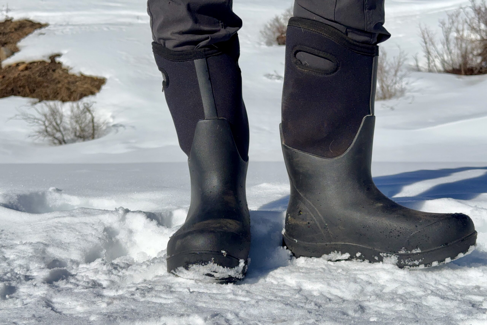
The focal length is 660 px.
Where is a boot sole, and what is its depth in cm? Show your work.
Position in the image: (383, 256)
Edge pixels: (282, 244), (471, 252)
Size in the image = √((471 − 282)² + (252 − 244)²) = 189 px
Physical size ≈ 29.0 cm
Depth = focal length × physical size ÷ size in the image = 660 × 29.0 ÷ 189 = 101.3 cm
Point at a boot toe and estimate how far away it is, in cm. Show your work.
Position in the image: (210, 239)
Edge pixels: (168, 241), (247, 239)
Size in the image = √((247 − 168)² + (241 − 239)²) = 79 px
Physical size ≈ 11.7 cm
Depth = focal length × physical size ÷ size in the image = 660 × 11.7 ÷ 79 = 97.7 cm
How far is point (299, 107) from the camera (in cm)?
106.5
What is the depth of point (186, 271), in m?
0.951
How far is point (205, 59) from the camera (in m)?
1.090
